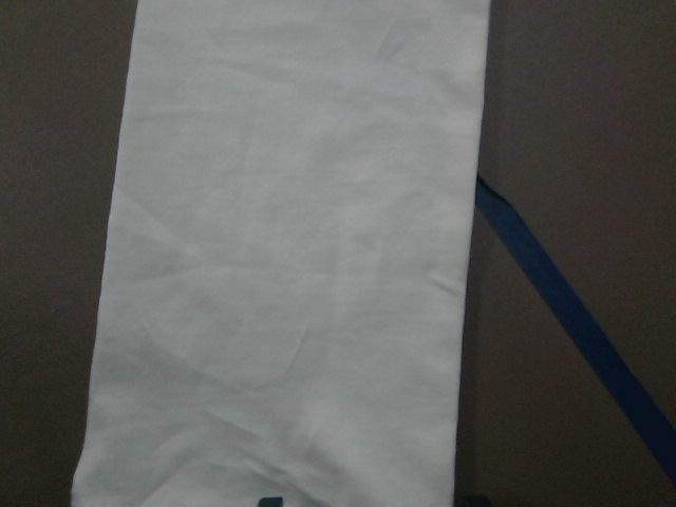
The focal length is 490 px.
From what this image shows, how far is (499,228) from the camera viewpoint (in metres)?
0.167

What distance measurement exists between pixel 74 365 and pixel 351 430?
0.096 meters

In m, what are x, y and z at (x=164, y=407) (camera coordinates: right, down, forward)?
(-0.058, 0.050, 0.163)

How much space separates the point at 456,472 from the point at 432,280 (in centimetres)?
6.1

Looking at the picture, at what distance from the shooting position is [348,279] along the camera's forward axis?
165mm

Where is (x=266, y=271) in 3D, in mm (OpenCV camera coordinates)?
(-24, 5, 167)

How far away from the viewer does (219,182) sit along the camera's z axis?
0.173 metres

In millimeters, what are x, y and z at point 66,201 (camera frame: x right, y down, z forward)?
(-98, -20, 177)

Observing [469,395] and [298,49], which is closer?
[469,395]

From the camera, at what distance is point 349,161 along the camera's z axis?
0.171 metres

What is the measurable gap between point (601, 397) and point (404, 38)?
0.139m

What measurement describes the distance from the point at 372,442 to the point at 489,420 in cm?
3.8

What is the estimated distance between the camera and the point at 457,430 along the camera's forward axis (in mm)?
157

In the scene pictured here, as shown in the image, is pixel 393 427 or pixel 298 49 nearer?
pixel 393 427

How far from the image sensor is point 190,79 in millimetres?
180

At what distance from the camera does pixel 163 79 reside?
7.10 inches

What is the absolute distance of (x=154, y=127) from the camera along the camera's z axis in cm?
17.7

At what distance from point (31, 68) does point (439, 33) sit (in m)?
0.154

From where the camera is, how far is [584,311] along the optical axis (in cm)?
16.1

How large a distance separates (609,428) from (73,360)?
178mm
